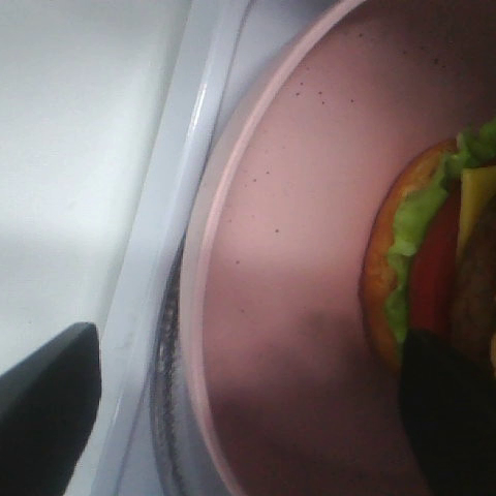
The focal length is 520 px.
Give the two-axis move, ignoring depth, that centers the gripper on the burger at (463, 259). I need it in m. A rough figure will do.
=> 0.06 meters to the right, 0.01 meters up
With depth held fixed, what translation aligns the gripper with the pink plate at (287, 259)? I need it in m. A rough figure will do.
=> 0.01 meters to the right, 0.00 meters up
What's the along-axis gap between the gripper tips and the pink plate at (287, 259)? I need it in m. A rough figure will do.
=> 0.05 meters
